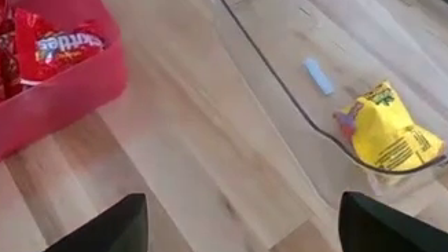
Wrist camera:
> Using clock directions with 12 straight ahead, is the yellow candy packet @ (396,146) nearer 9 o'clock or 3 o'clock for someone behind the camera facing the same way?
3 o'clock
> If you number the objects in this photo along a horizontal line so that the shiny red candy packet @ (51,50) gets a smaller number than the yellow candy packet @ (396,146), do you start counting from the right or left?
left
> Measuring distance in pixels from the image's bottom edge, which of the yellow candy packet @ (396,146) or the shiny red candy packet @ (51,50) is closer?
the yellow candy packet
